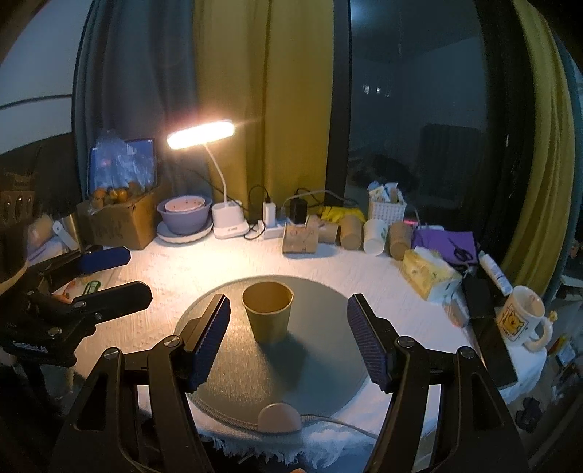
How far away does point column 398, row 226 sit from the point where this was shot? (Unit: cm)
Approx. 54.2 centimeters

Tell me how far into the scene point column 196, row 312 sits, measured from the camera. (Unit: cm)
Approx. 35.9 centimeters

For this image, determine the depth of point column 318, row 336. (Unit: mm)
Approx. 324 millimeters

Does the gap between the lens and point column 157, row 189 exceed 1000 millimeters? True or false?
False

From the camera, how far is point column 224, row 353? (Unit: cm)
Approx. 29.0 centimeters

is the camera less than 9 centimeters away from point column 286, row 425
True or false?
False

